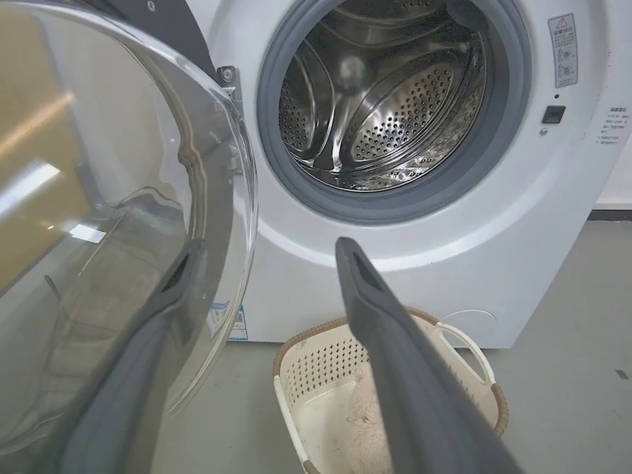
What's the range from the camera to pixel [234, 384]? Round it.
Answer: Looks like 63 cm.
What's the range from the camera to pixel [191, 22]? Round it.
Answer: Looks like 28 cm.
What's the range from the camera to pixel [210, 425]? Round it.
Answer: Looks like 57 cm.
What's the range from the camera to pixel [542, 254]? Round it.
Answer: Looks like 54 cm.
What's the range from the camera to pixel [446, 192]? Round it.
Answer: Looks like 50 cm.
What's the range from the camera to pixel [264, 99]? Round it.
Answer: Looks like 41 cm.
